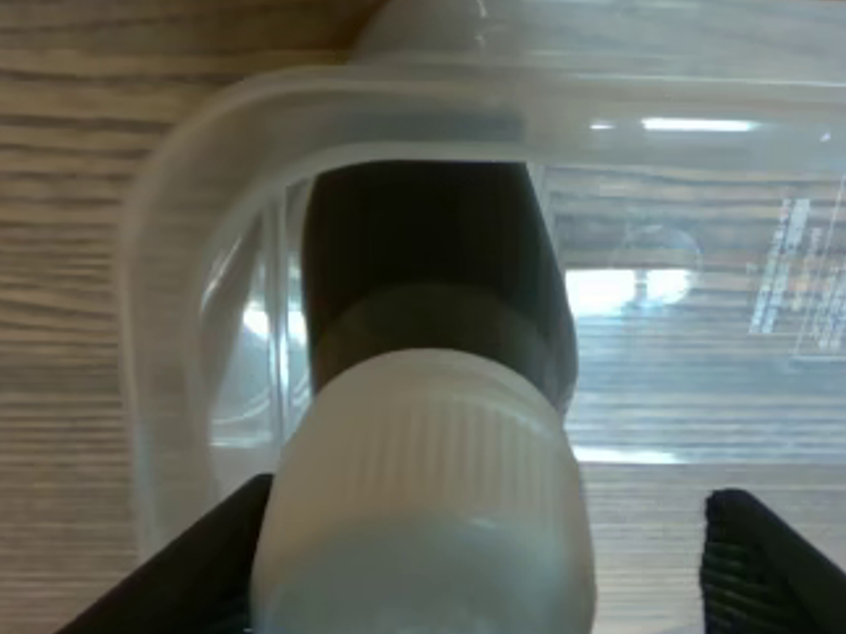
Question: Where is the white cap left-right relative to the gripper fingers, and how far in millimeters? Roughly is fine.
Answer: left: 5 millimeters

